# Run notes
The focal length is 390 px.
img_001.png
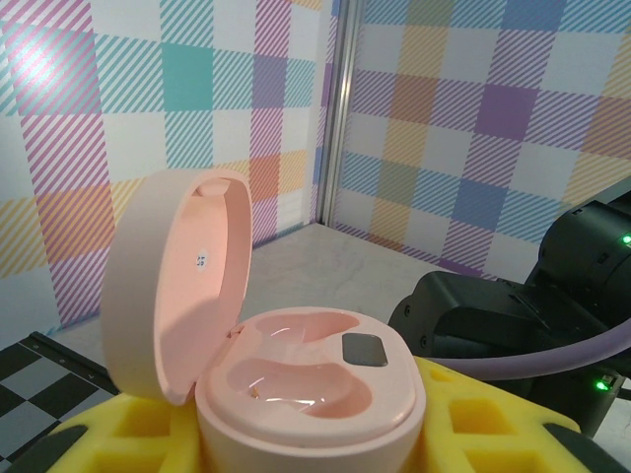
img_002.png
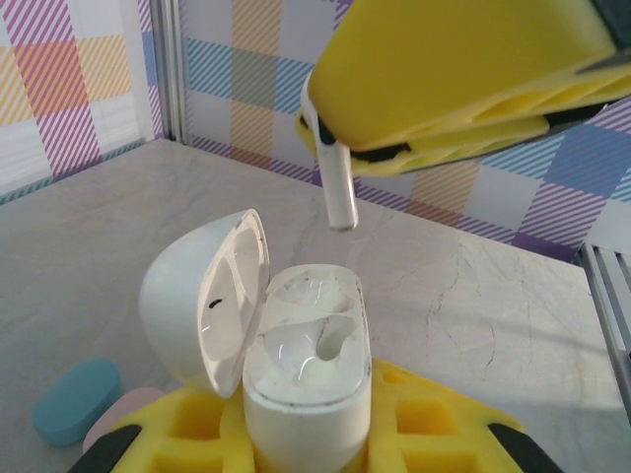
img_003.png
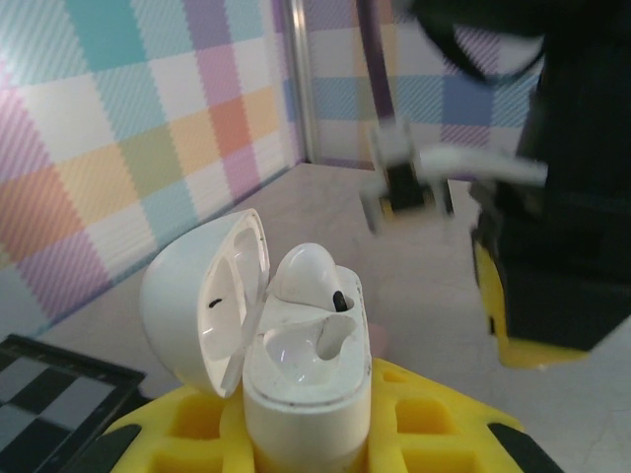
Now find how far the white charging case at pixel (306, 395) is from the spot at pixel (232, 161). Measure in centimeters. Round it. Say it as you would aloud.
seventy centimetres
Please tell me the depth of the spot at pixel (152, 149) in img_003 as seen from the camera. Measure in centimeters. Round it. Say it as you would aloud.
fifty-seven centimetres
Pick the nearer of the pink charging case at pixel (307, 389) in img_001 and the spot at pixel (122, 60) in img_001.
the pink charging case at pixel (307, 389) in img_001
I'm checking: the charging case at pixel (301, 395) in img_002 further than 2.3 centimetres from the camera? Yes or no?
yes
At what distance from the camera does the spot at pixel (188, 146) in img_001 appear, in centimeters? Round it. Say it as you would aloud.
fifty-nine centimetres
